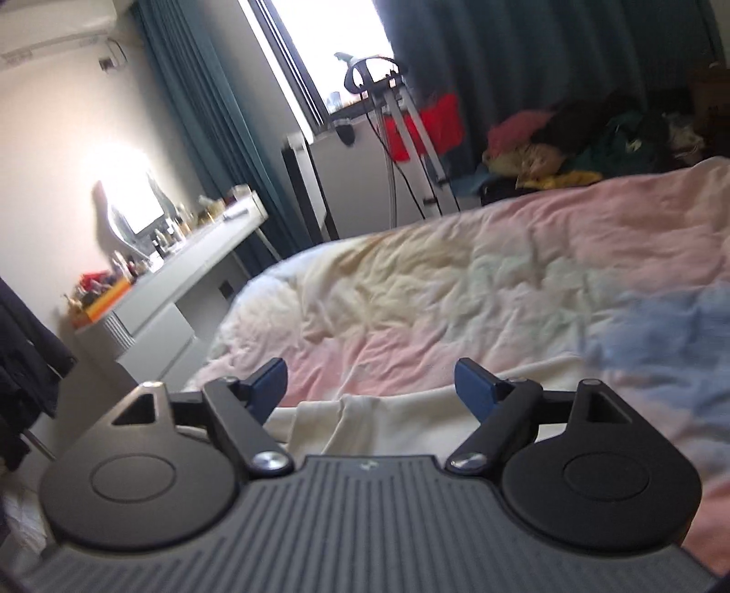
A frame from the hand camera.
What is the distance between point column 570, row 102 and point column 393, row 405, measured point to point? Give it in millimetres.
about 1483 mm
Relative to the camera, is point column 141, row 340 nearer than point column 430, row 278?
no
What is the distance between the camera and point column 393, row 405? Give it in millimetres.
about 303 mm
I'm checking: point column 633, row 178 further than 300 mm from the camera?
yes
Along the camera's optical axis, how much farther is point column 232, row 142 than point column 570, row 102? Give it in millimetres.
about 596 mm
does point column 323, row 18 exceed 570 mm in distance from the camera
yes
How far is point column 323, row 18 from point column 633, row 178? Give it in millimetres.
about 1690 mm
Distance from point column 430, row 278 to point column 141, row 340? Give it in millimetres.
about 1098 mm
